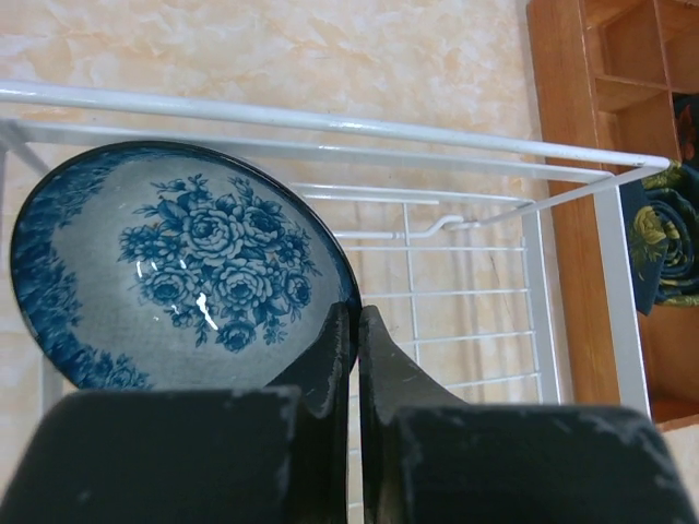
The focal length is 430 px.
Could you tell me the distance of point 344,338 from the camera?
0.11 metres

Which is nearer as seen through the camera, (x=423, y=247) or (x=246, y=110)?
(x=246, y=110)

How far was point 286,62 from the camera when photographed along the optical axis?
0.28 metres

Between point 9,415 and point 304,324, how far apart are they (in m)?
0.16

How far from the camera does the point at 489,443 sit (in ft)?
0.10

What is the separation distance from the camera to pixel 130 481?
0.099 ft

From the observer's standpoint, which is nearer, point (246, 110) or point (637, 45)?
point (246, 110)

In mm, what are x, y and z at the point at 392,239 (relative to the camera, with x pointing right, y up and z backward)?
(25, 16, -289)

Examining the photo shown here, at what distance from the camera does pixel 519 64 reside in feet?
1.15

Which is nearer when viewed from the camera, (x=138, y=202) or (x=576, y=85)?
(x=138, y=202)

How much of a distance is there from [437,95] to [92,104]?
0.858 ft

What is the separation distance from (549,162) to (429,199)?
0.494ft

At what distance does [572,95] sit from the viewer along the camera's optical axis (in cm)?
31.9

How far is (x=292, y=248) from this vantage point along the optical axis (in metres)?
0.16

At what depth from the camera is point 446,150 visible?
31.3 cm

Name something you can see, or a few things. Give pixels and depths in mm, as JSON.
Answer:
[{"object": "tray", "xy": [573, 218], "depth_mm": 322}, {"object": "dish rack", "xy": [437, 133], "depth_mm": 138}]

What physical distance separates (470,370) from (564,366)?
87mm

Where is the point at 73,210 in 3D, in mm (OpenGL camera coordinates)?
(-99, 18, -148)
